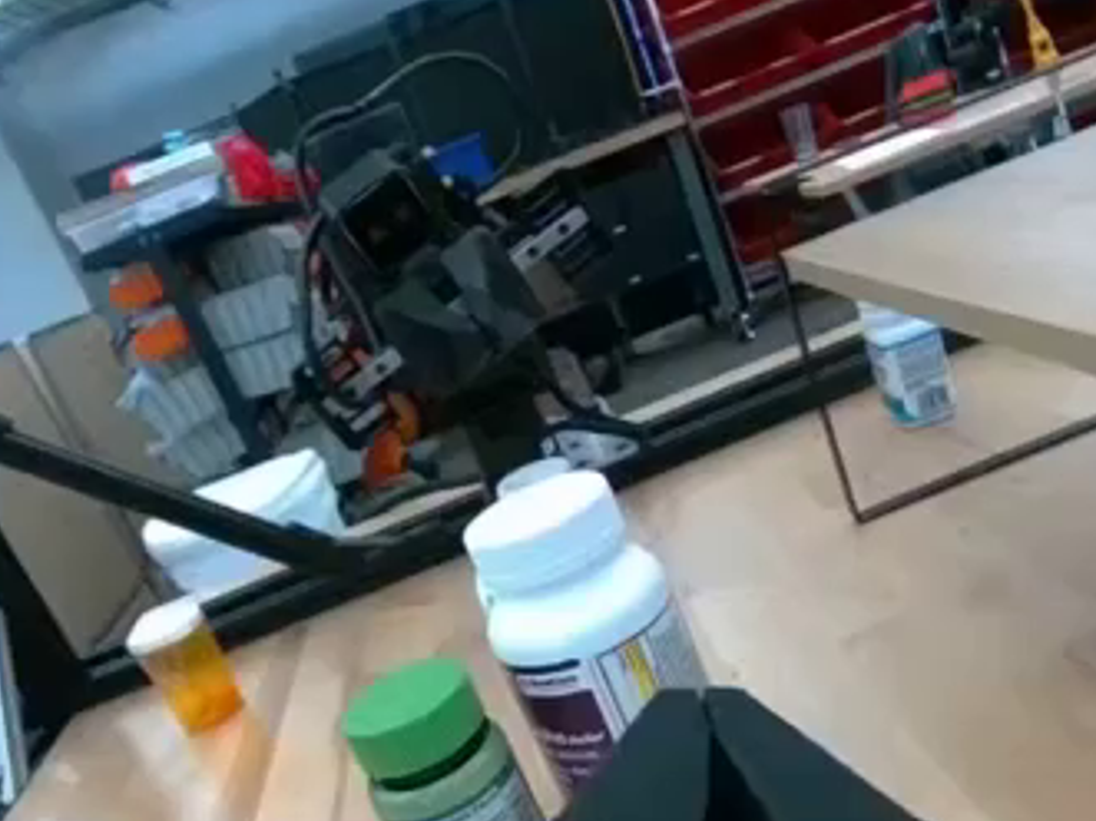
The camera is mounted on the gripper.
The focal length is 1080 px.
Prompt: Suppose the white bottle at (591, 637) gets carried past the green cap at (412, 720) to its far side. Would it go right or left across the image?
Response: left

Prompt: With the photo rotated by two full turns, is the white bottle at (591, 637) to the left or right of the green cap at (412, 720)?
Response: right

